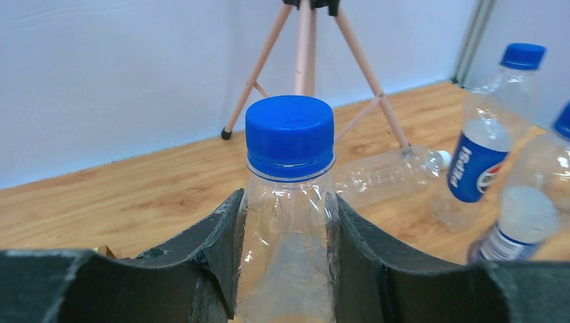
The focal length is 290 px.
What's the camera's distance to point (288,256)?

9.9 cm.

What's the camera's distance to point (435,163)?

45.4 cm.

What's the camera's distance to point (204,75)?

52.3 cm.

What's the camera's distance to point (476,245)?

26.2 cm.

